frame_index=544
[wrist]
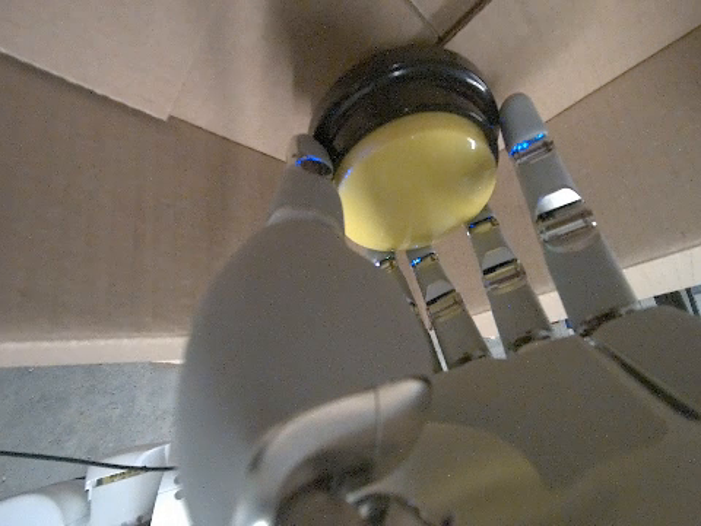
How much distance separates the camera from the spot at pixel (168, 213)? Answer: 14.7 centimeters
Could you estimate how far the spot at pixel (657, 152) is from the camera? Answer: 15.3 centimeters
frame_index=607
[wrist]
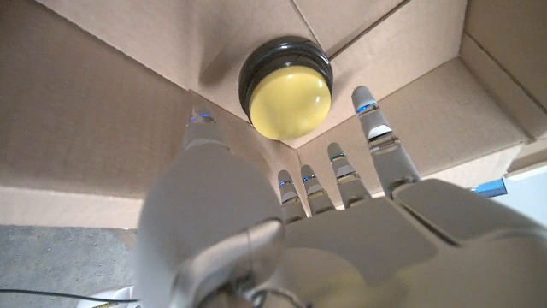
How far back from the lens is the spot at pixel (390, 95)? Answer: 22.0 centimeters
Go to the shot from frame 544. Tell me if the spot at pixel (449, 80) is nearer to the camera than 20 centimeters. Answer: yes
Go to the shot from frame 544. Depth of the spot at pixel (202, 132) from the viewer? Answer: 17.0 centimeters
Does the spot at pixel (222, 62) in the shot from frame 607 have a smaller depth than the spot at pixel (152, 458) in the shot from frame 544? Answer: yes
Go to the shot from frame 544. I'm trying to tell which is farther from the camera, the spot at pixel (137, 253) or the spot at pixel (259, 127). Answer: the spot at pixel (259, 127)
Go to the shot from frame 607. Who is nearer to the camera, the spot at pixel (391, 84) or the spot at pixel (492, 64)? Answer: the spot at pixel (492, 64)
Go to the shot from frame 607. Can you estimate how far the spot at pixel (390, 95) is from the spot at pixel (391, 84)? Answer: 1.4 centimeters
